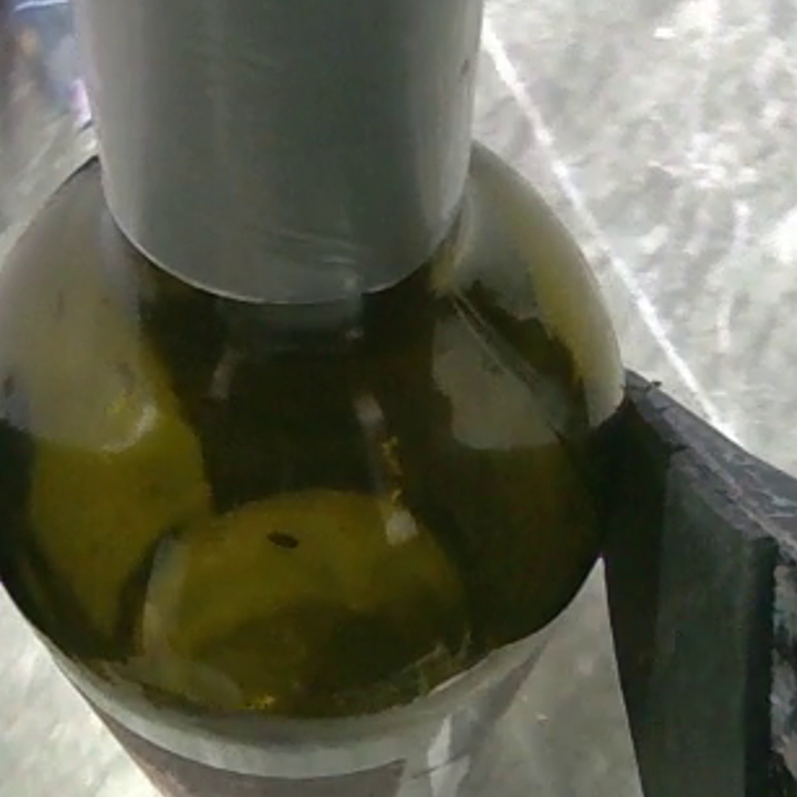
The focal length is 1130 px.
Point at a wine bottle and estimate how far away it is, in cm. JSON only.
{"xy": [294, 369], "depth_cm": 10.4}
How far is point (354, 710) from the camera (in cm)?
11.1
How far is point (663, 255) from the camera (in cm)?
32.2
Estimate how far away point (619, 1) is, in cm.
36.7
